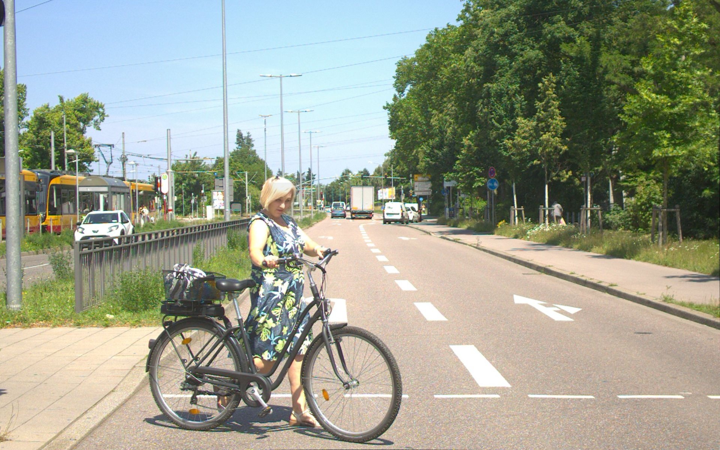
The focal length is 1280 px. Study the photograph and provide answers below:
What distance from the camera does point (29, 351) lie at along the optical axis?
12.2 m

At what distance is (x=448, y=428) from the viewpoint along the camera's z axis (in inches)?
341

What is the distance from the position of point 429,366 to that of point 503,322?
467cm

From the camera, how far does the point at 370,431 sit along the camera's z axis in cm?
786

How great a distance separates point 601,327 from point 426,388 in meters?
5.78

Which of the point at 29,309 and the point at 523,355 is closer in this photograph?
the point at 523,355

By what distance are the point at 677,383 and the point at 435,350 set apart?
3.07 metres

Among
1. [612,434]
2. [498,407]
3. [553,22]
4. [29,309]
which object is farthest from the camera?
[553,22]

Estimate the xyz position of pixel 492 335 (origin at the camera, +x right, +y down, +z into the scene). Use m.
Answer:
(1.56, 1.31, 14.82)

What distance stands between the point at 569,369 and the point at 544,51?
48414mm

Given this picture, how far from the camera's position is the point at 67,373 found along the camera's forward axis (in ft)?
34.9

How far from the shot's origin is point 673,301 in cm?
1843

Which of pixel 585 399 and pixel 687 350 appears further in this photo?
pixel 687 350

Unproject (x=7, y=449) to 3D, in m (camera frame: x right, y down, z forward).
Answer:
(-2.11, 1.37, 7.72)

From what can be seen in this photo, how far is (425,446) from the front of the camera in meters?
8.07

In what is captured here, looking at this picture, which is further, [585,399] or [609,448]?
[585,399]

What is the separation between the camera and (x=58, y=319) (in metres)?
15.1

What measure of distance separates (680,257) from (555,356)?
16.0 metres

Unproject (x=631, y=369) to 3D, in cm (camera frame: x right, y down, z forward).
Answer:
(250, 135, 1170)

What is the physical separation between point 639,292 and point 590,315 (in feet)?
11.4

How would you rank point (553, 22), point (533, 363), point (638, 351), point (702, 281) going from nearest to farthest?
point (533, 363), point (638, 351), point (702, 281), point (553, 22)

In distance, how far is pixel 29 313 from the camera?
15286 millimetres

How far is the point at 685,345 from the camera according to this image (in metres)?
13.7
